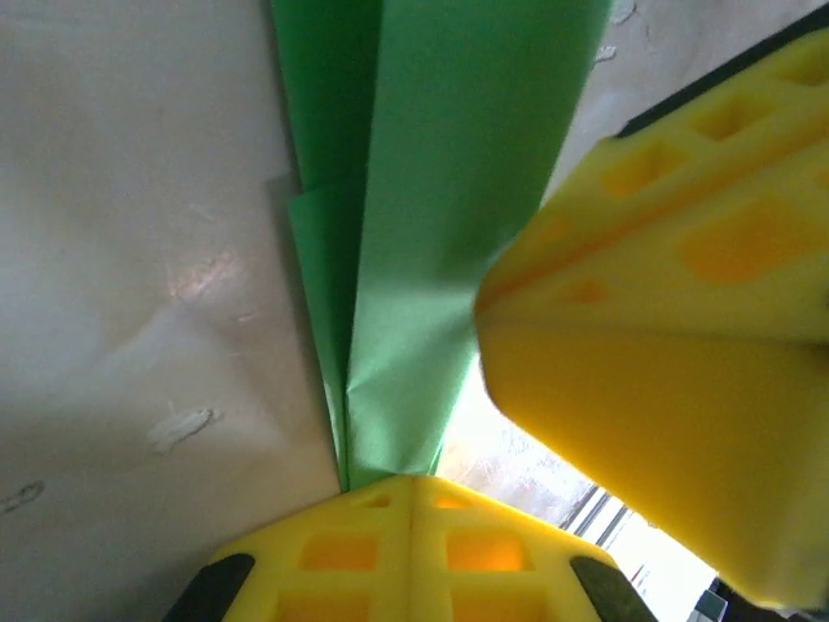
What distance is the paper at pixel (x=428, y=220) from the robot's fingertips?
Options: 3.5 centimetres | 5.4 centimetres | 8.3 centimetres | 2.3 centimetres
5.4 centimetres
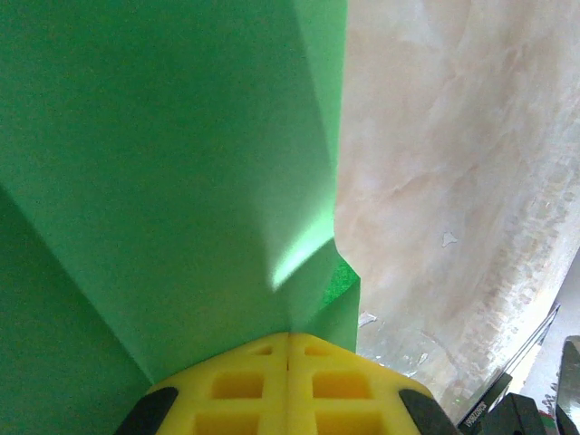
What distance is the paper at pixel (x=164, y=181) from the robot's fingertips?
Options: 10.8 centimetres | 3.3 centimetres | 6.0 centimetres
6.0 centimetres
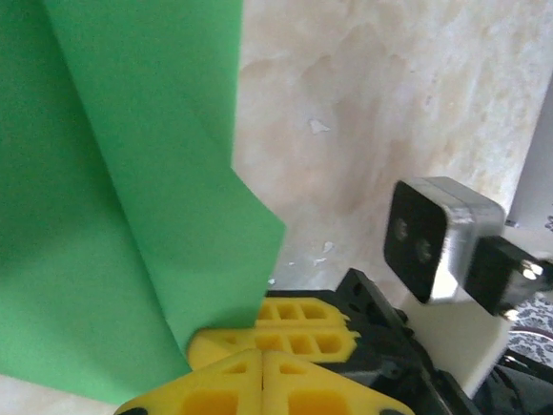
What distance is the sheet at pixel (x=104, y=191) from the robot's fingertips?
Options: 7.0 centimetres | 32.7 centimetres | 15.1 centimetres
7.0 centimetres
